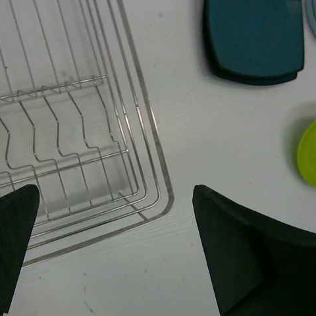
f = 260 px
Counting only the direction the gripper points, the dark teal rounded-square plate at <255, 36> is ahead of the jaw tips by 33.6 centimetres.
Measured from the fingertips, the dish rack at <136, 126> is 25.5 centimetres away.
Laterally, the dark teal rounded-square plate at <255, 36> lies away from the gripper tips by 21.7 centimetres to the right.
